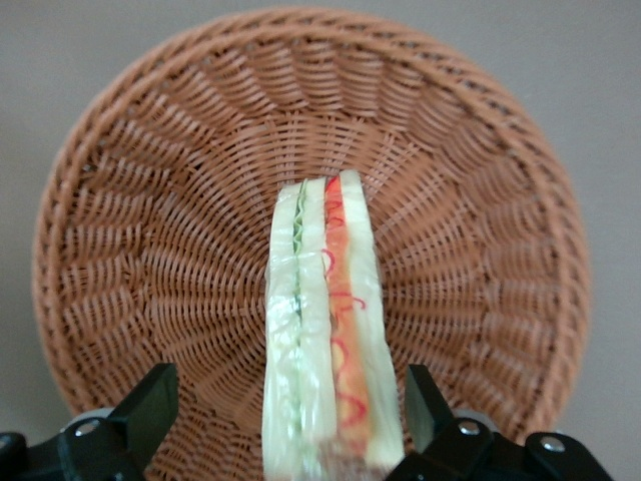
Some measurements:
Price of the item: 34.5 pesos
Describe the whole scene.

A round, brown woven basket sits on a plain grey surface. Inside it is a long item in clear wrapping, with pale layers and green and orange-red fillings. Two dark gripper fingers reach in from the bottom of the picture.

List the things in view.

wrapped sandwich, wicker basket, black gripper fingers

How far is the spot at (256, 296) from where the picture was taken in cm?

25.0 cm

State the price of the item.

The item costs 34.5 pesos.

the depth at the basket at (151, 231) in cm?

24.5 cm

Please compute the straight-line distance between the spot at (605, 91) and the basket at (151, 231). Answer in cm.

28.0 cm

Say how far the spot at (117, 359) is from the spot at (566, 247). Answer in cm.

26.1 cm

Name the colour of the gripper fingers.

black

